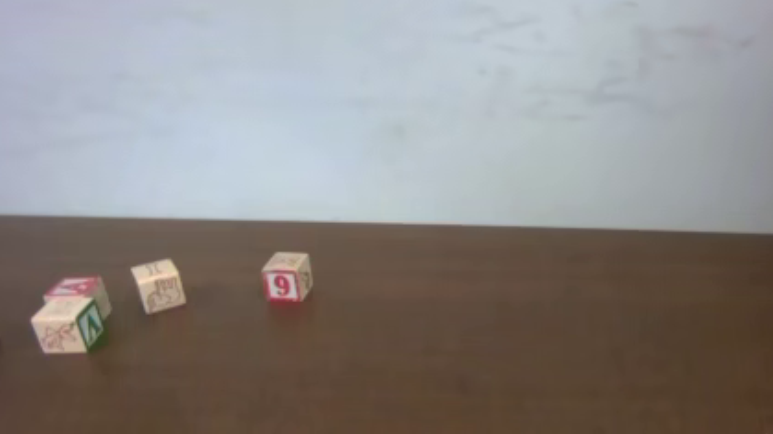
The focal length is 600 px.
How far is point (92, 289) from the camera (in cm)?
44.7
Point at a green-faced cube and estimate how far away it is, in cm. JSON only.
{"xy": [67, 322], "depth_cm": 40.9}
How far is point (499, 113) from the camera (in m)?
0.572
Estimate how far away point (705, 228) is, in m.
0.622
